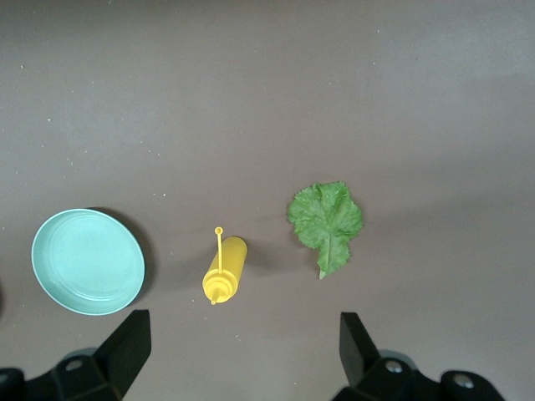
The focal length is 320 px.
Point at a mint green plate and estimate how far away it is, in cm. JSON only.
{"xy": [88, 263], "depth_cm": 57.8}
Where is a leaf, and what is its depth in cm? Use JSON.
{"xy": [323, 215], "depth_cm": 54.4}
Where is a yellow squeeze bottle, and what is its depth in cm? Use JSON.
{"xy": [221, 279], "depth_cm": 28.7}
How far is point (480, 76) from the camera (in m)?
0.495
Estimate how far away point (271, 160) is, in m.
0.534
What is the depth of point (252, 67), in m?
0.503
